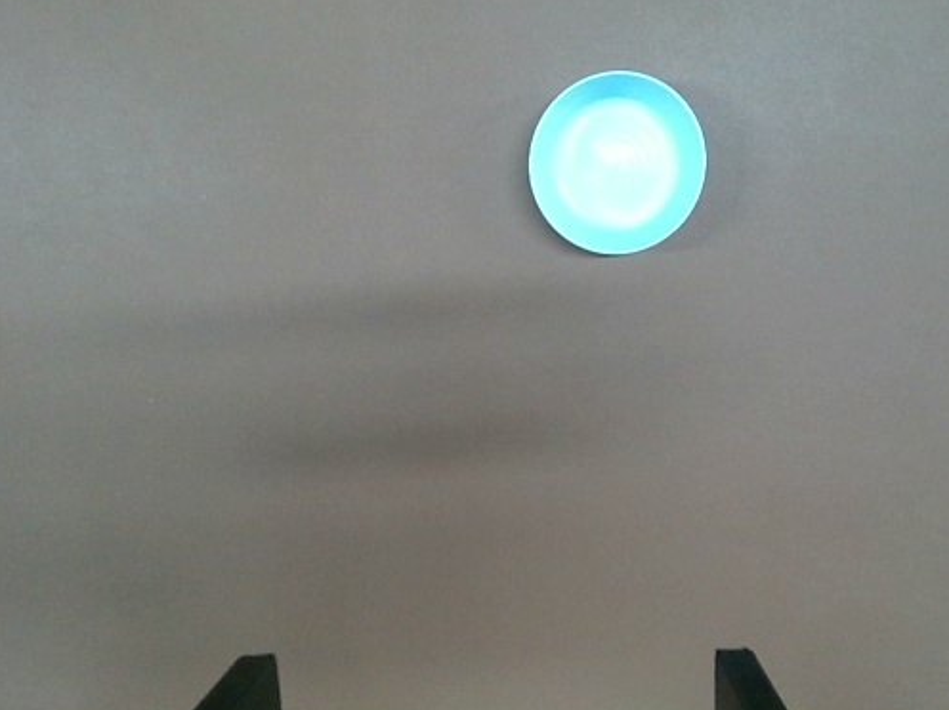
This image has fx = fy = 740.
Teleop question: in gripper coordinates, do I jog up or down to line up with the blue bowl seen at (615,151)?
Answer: up
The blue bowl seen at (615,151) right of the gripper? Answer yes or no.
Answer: yes
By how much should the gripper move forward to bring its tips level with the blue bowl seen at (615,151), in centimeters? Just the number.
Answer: 39.5
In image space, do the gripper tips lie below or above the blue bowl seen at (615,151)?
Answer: below
